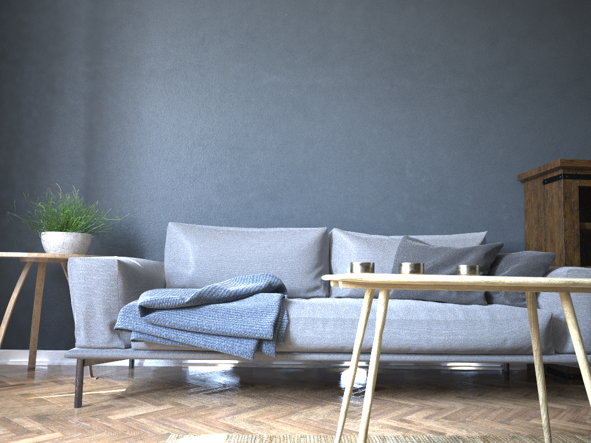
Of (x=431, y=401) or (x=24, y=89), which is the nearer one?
(x=431, y=401)

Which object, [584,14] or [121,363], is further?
[584,14]

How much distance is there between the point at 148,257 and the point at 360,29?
1.89 meters

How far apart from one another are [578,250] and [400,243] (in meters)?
0.94

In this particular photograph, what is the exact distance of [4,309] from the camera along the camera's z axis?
9.50ft

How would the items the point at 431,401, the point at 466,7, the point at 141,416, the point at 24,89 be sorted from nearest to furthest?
the point at 141,416 < the point at 431,401 < the point at 24,89 < the point at 466,7

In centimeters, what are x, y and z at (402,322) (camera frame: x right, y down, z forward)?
(44, 38, 210)

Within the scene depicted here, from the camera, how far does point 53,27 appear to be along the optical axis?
304 centimetres

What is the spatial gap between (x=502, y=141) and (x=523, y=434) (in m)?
1.93

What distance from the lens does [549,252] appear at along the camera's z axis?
7.69 ft

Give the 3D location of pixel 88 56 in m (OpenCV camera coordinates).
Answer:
(-1.23, -1.03, 3.04)

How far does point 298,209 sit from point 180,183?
712 millimetres

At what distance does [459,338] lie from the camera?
2066mm

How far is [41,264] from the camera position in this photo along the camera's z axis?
2.63 meters

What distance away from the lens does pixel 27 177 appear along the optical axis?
2.96 meters

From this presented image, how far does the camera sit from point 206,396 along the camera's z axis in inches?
87.5

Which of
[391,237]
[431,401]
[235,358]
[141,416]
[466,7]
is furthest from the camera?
[466,7]

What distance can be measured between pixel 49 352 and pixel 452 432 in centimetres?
223

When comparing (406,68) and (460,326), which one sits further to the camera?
(406,68)

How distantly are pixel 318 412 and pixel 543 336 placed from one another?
3.21ft

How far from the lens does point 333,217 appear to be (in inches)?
120

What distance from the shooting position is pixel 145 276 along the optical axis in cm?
235

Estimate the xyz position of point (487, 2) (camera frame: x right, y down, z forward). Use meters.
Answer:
(1.21, -1.43, 3.23)
